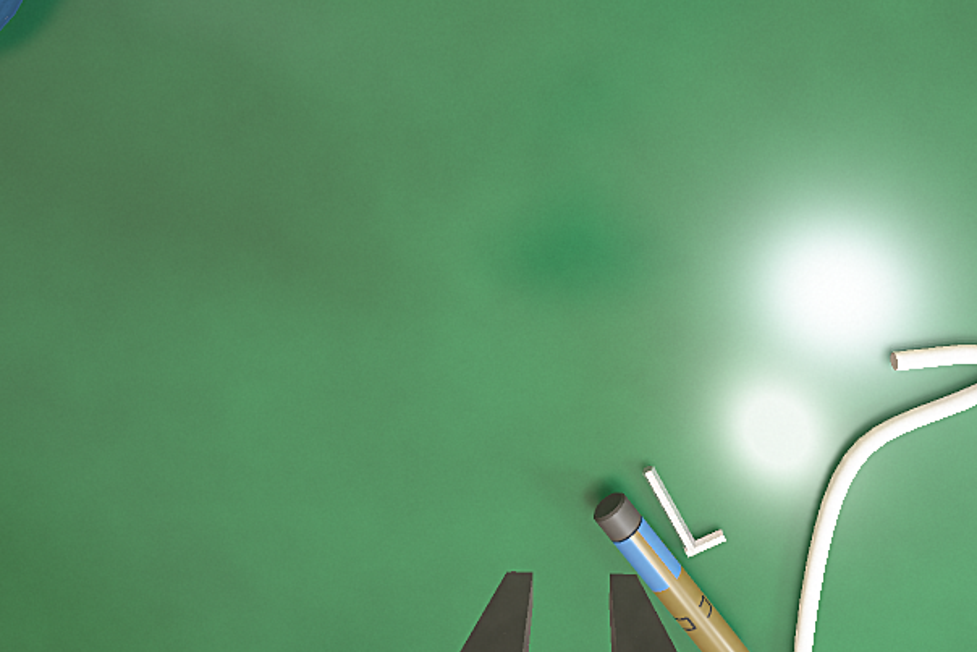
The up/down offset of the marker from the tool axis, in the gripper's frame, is seven centimetres down.
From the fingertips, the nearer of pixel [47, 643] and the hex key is the hex key.
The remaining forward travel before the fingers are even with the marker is ten centimetres.
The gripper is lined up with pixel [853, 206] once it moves ten centimetres to the right and seven centimetres up.
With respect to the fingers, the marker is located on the right.
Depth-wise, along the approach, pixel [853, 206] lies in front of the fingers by eleven centimetres.
